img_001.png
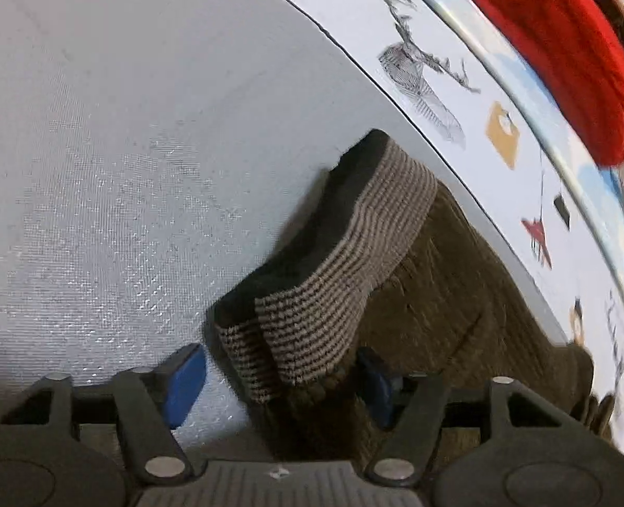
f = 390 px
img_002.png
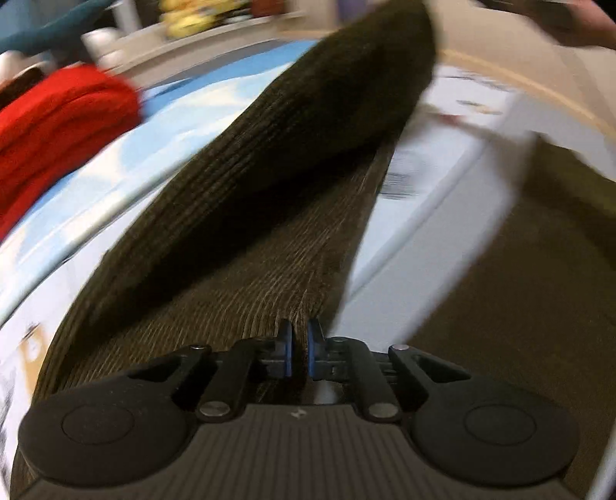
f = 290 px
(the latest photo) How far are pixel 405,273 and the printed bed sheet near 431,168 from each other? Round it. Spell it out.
eighteen centimetres

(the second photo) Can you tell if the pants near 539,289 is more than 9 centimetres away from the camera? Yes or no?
yes

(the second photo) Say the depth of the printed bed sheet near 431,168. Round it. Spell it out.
thirty-five centimetres

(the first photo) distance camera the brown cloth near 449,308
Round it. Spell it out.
twenty centimetres

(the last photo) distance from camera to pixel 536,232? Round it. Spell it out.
twenty-five centimetres

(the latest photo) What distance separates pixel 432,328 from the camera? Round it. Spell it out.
twenty-one centimetres

